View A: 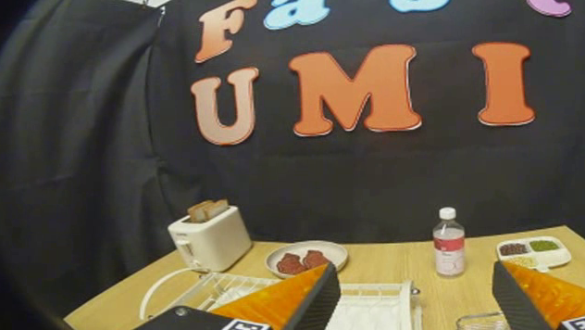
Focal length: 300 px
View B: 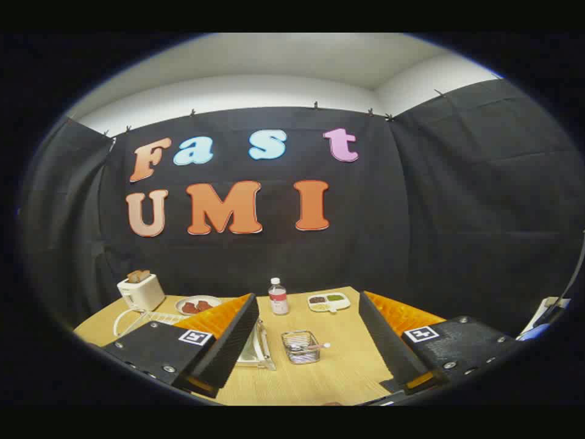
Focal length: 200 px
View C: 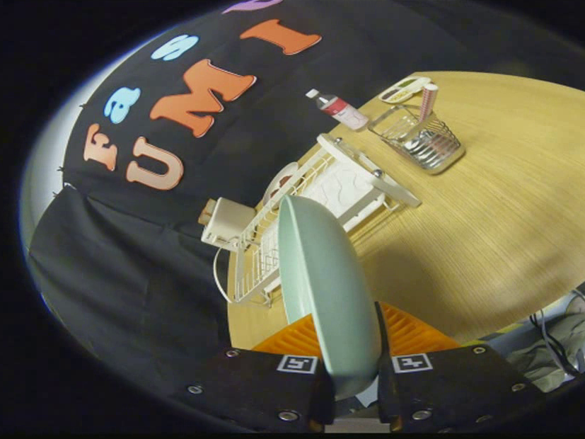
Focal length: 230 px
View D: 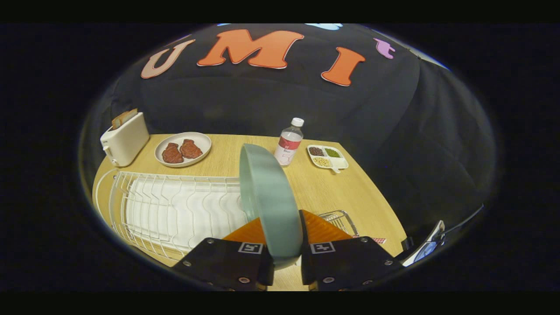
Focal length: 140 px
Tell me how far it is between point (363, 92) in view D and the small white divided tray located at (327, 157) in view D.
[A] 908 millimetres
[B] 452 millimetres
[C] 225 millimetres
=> [B] 452 millimetres
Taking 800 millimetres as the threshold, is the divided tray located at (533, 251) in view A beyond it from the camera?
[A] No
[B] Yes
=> [A] No
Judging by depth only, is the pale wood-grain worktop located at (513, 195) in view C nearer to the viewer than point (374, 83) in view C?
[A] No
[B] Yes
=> [B] Yes
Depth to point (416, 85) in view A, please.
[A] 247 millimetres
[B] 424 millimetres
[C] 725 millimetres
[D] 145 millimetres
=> [C] 725 millimetres
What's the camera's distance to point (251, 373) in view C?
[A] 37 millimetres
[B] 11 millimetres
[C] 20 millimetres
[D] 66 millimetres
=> [D] 66 millimetres
